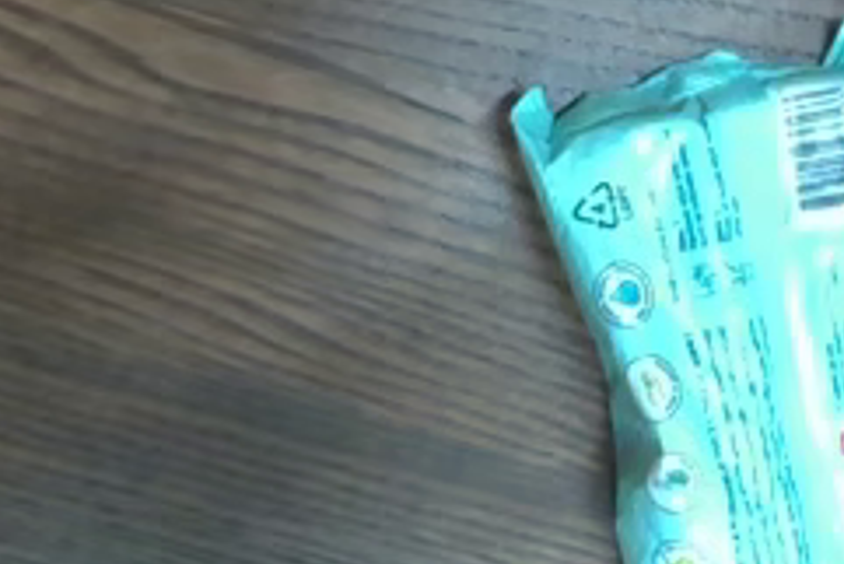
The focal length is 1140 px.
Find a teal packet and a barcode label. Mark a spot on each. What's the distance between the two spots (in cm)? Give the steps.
Teal packet: pixel (723, 187), depth ~ 22.3 cm
Barcode label: pixel (824, 113), depth ~ 22.4 cm
Difference in the image plane ~ 2.5 cm
Depth difference = 22.4 - 22.3 = 0.1 cm
Distance = sqrt(difference in the image plane**2 + depth difference**2) = sqrt(2.5**2 + 0.1**2) = 2.5 cm
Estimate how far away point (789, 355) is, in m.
0.224
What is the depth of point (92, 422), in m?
0.247
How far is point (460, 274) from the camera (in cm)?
24.6
